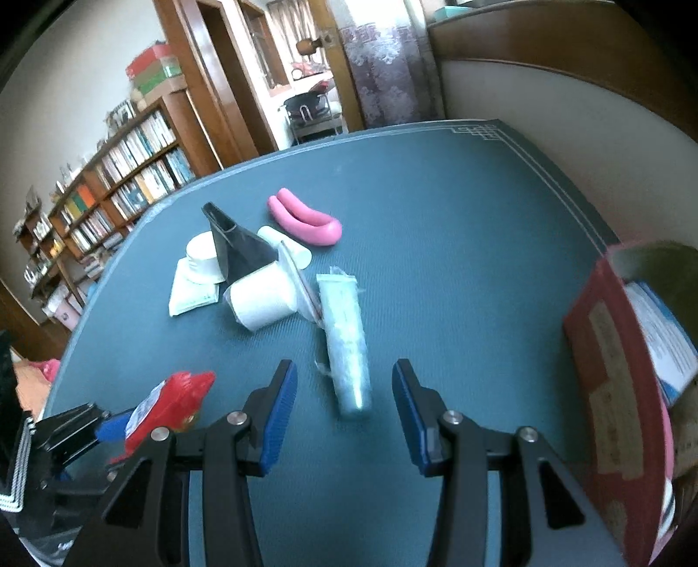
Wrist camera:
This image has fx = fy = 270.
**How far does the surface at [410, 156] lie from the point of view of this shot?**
30.7 cm

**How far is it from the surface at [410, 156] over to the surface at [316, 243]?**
19.5 cm

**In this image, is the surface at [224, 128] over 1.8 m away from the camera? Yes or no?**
No

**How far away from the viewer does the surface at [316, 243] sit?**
22.4 cm

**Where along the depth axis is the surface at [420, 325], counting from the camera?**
16.3 cm

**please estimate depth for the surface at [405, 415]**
9.1 cm

